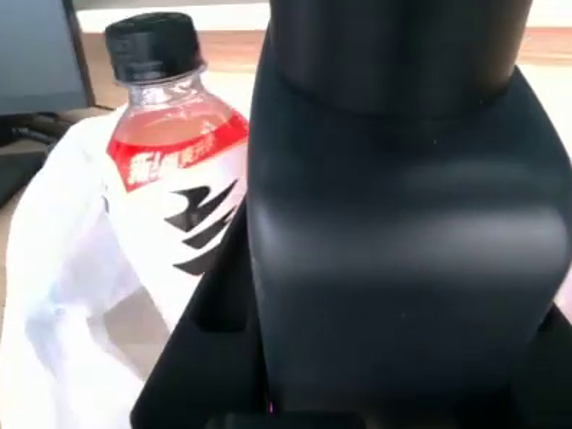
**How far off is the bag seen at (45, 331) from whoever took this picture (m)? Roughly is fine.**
The camera is 0.21m from the bag seen at (45, 331).

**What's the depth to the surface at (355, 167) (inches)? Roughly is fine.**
That's 2in.

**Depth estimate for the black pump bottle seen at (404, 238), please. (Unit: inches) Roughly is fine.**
It's about 2in away.

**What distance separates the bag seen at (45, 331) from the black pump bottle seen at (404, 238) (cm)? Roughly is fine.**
Looks like 21cm.

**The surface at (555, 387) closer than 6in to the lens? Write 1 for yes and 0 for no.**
1

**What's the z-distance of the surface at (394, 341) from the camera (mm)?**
Approximately 62mm.

